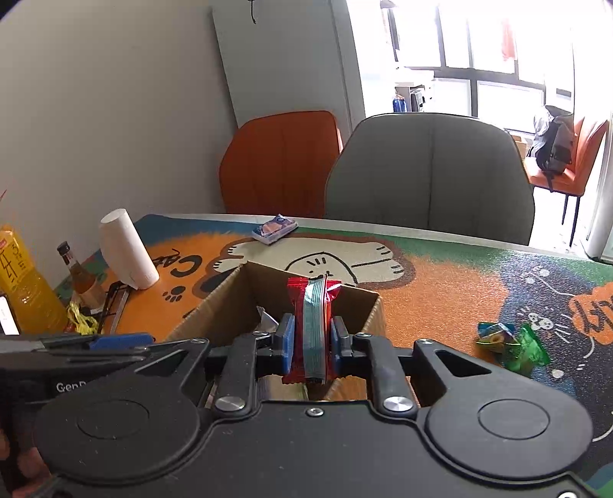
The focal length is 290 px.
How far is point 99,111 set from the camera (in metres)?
0.576

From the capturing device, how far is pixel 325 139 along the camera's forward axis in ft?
2.643

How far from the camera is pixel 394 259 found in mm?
422

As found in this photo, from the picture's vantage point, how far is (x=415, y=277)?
38.3 centimetres

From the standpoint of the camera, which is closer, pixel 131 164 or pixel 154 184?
pixel 131 164

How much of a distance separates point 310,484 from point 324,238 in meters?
0.470

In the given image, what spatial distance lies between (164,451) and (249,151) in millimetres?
979

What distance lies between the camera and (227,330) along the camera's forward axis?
11.17 inches

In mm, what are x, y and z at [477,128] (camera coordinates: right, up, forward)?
(358, 276, 515)

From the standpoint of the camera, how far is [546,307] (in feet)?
0.928

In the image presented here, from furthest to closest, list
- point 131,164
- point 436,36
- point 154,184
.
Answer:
point 436,36 → point 154,184 → point 131,164

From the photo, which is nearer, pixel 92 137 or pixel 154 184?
pixel 92 137

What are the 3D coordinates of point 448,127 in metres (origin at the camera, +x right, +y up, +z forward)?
(0.304, 0.287, 0.556)

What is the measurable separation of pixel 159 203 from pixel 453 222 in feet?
2.891

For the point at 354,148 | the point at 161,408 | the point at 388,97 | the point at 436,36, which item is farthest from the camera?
the point at 436,36

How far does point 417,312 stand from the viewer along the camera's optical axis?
0.332m

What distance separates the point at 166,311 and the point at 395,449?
0.440 meters

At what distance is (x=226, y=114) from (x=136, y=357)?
3.654 feet

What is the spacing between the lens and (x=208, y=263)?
0.494 m

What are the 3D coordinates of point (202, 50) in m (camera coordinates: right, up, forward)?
(-0.425, 0.764, 0.813)

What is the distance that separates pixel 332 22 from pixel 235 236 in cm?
71.4

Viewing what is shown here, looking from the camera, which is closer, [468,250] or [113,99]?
[468,250]

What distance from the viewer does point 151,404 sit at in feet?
0.166
